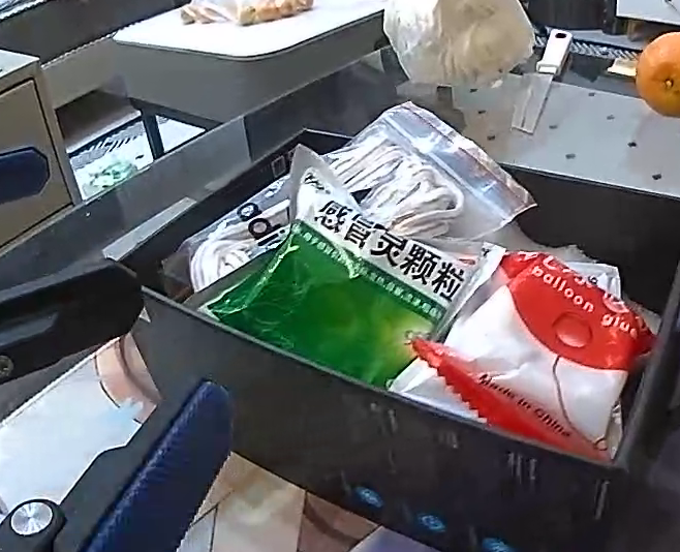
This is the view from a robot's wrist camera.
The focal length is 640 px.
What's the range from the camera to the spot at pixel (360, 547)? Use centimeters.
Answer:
19.5
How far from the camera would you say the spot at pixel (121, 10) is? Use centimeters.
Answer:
173.3
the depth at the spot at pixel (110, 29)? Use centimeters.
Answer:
173.1
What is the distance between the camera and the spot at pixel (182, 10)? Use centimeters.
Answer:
122.3
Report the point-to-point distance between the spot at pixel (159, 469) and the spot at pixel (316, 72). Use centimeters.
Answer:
100.7
